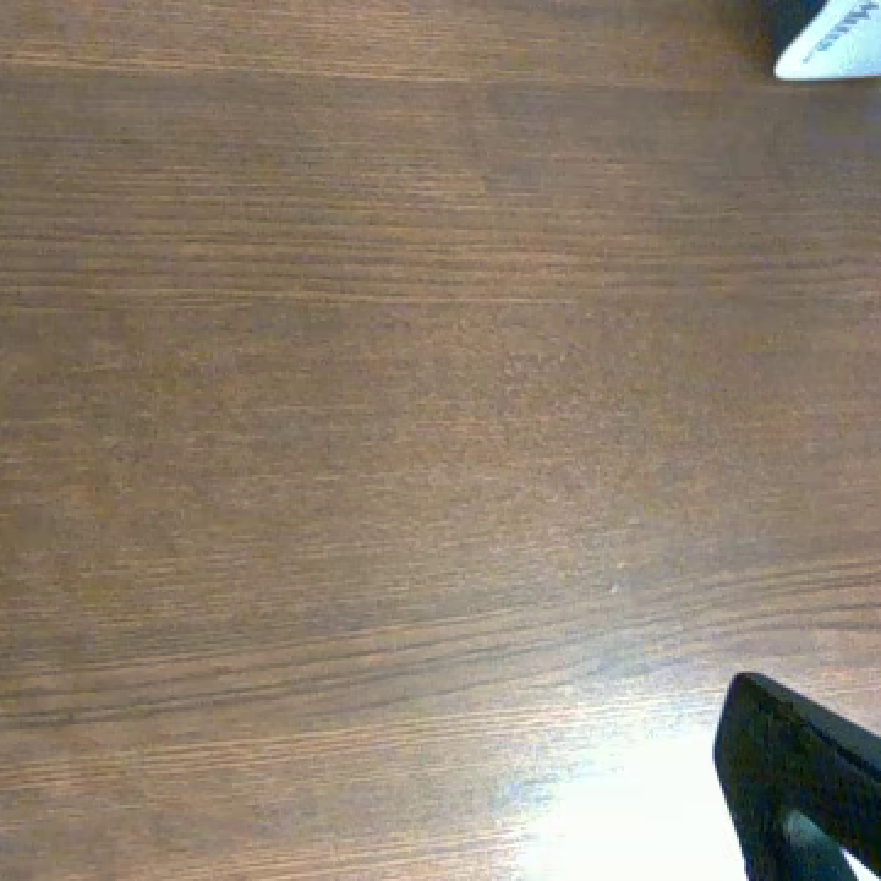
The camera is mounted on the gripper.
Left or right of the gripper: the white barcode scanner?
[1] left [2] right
[2]
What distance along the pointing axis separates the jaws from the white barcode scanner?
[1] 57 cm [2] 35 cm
[2]
